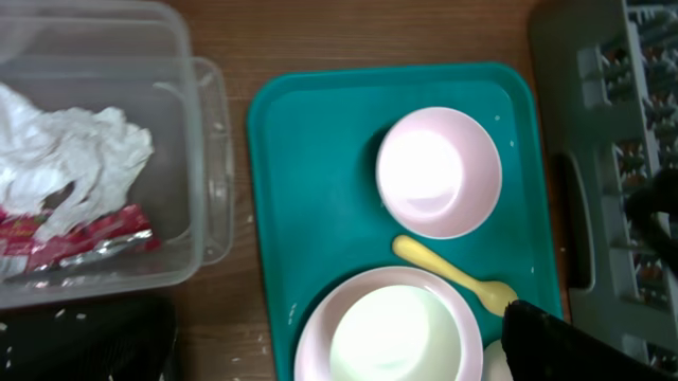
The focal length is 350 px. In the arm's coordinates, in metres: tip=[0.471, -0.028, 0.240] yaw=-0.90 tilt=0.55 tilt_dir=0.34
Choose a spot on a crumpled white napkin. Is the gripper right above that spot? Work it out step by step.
Crumpled white napkin: at (74, 158)
Spot straight below the gripper: (290, 242)
Error right in the image ≈ -0.173 m
Error up in the image ≈ 0.068 m
Image right, in the arm's axes = (cos(yaw), sin(yaw)) = (cos(-0.90), sin(-0.90)) = (0.622, -0.783)
Image up, in the arm's axes = (-sin(yaw), cos(yaw)) = (0.783, 0.622)
Move = error right · image right + error up · image up = -0.173 · (0.622, -0.783) + 0.068 · (0.783, 0.622) = (-0.054, 0.178) m
Goal = tip + move = (0.471, -0.028) + (-0.054, 0.178) = (0.417, 0.150) m
Length of the move = √((-0.054)² + 0.178²) = 0.186 m
Lined up (within 0.02 m)? 0.186 ≥ 0.02, so no
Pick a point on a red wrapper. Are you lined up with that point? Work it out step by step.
Red wrapper: at (85, 238)
Spot straight below the gripper: (290, 242)
Error right in the image ≈ -0.161 m
Error up in the image ≈ 0.006 m
Image right, in the arm's axes = (cos(yaw), sin(yaw)) = (cos(-0.90), sin(-0.90)) = (0.622, -0.783)
Image up, in the arm's axes = (-sin(yaw), cos(yaw)) = (0.783, 0.622)
Move = error right · image right + error up · image up = -0.161 · (0.622, -0.783) + 0.006 · (0.783, 0.622) = (-0.095, 0.130) m
Goal = tip + move = (0.471, -0.028) + (-0.095, 0.130) = (0.376, 0.102) m
Length of the move = √((-0.095)² + 0.130²) = 0.161 m
Lined up (within 0.02 m)? 0.161 ≥ 0.02, so no
